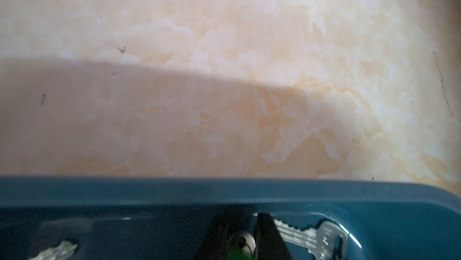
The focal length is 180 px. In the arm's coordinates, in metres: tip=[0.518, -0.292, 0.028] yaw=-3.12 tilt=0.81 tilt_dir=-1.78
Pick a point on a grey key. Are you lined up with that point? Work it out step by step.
Grey key: pixel (315, 239)
Spot straight below the gripper: (237, 220)
Offset right in the image ≈ 0.048 m
Offset up in the image ≈ -0.012 m
Image right, in the arm's axes = (cos(yaw), sin(yaw)) = (cos(-3.12), sin(-3.12)) = (-1.000, -0.022)
Image up, in the arm's axes = (-sin(yaw), cos(yaw)) = (0.022, -1.000)
Move = offset right * image right + offset up * image up = 0.048 * (-1.000, -0.022) + (-0.012) * (0.022, -1.000) = (-0.048, 0.011) m
Goal = tip + move = (0.518, -0.292) + (-0.048, 0.011) = (0.470, -0.281) m
Length of the move = sqrt((-0.048)^2 + 0.011^2) = 0.049 m
Lined up (within 0.02 m)? 0.049 >= 0.02, so no
